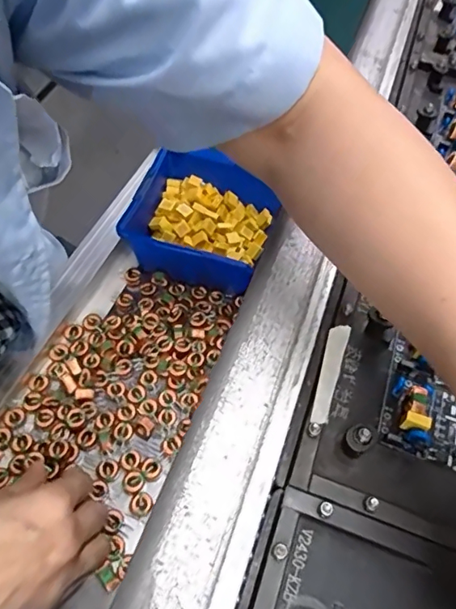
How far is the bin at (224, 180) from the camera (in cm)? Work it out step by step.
Edge pixels: (118, 222), (251, 276)
Physical size ~ 12.9 cm
Size in the image = sqrt((251 - 118)**2 + (276 - 222)**2) = 144 px
Focal length ~ 480 px
Depth = focal length * physical size / size in the image = 480 * 12.9 / 144 = 43.0 cm
